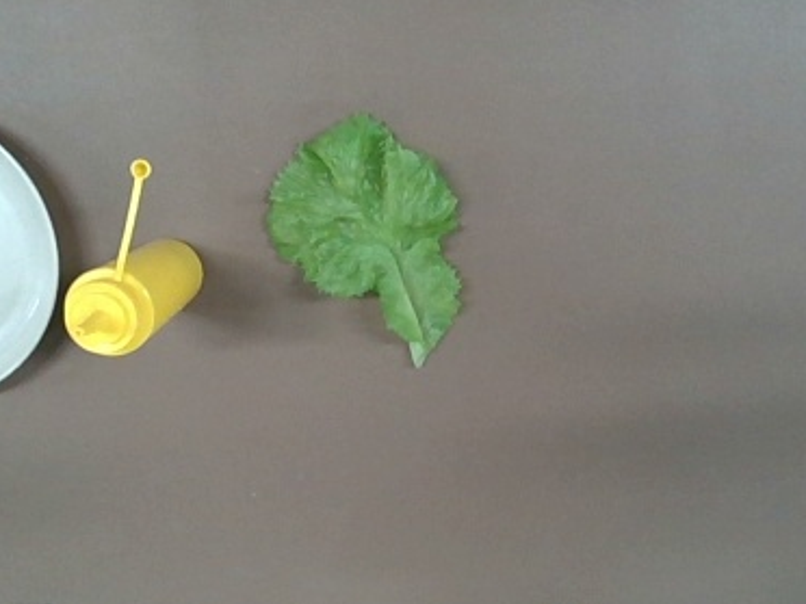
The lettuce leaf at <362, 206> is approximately 14.1 centimetres in width.
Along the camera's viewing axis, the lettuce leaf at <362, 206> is 55.4 centimetres out.
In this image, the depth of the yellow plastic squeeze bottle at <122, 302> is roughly 42.7 centimetres.
